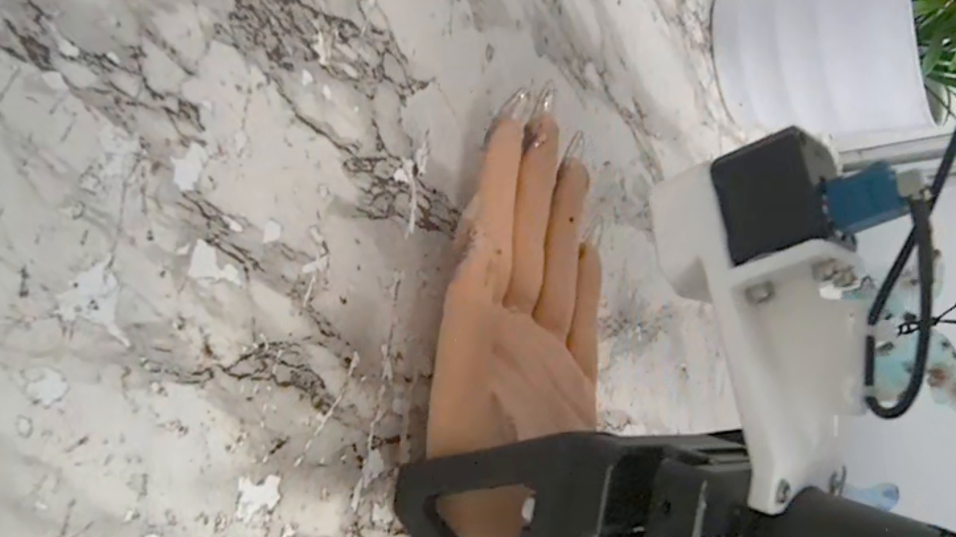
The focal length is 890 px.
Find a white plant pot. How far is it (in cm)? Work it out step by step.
Location: (809, 27)
Opposite edges: (712, 40), (911, 18)
Span in the image = √((911 - 712)² + (40 - 18)²) = 200 px
Physical span ≈ 11.5 cm
Distance from the camera = focal length × physical span / span in the image = 890 × 11.5 / 200 = 51.2 cm
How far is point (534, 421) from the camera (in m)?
0.274
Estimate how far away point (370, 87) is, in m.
0.297
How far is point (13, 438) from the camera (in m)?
0.192
